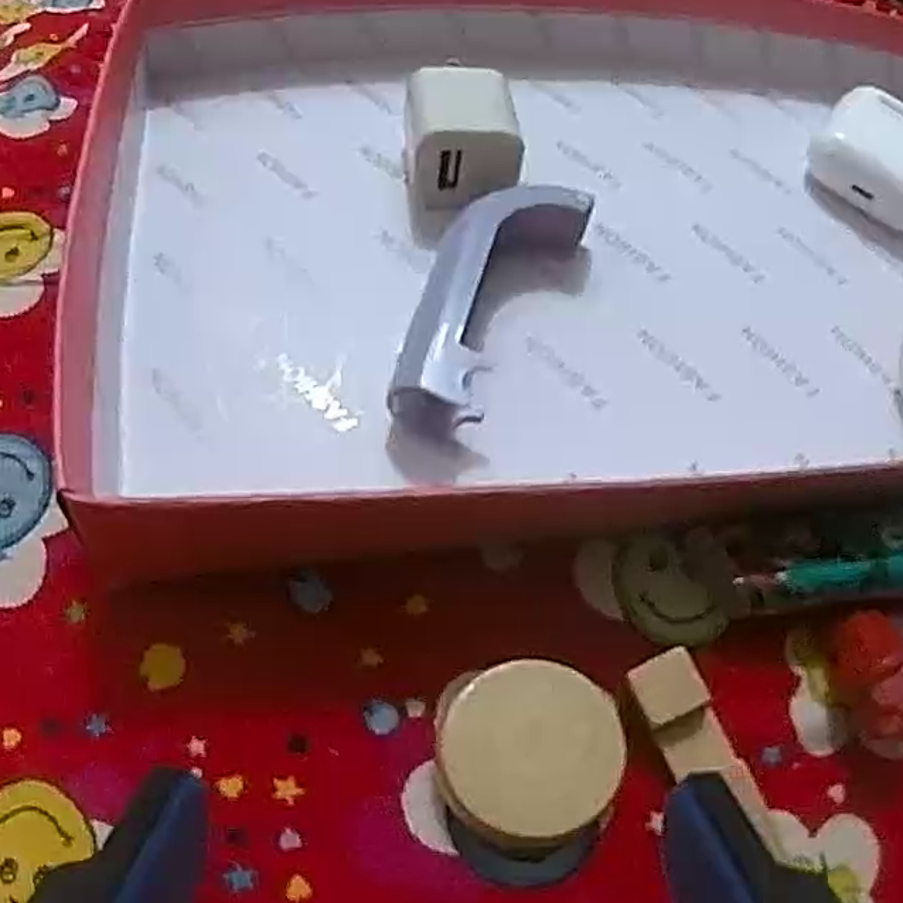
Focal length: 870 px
### The tray at (705, 361) is fixed in place; which horizontal direction should the wooden disc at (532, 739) be shifted to reach it?
a) left b) right
b

### On screen, is the wooden disc positioned down or up compared with the tray at (705, 361)?
a) up b) down
b

### Is the wooden disc narrow enough for the robot's fingers, which open to 2.6 inches?
a) Yes b) No
a

